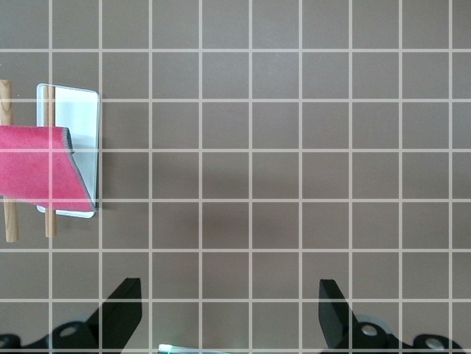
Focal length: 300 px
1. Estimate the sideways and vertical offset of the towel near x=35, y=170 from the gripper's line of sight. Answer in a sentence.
The move is 30.4cm to the left and 3.8cm up.
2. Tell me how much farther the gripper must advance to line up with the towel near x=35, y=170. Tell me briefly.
27.4cm in the pointing direction.
